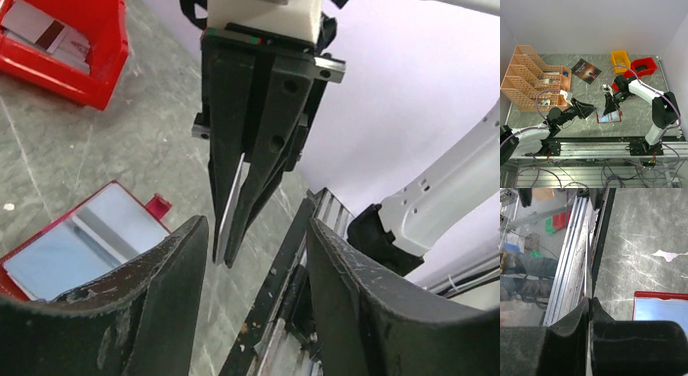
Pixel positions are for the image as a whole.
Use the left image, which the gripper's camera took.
Does the holder seen at (80, 252) lie left or right of the jaws?
A: left
B: right
A
In the approach direction, what's the distance between the fingertips and the holder seen at (80, 252)?
A: 3.8 cm
B: 6.8 cm
B
